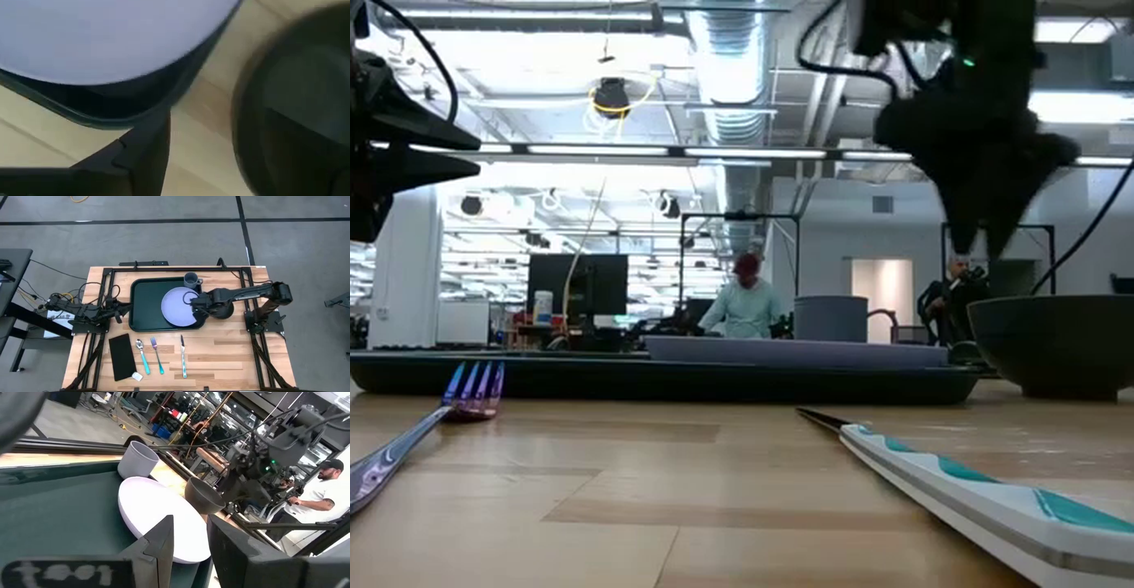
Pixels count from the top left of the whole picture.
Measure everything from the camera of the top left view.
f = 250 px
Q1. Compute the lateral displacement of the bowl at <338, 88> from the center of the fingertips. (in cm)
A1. Something like 11.7 cm to the right.

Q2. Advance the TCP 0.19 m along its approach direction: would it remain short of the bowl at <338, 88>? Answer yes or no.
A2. No.

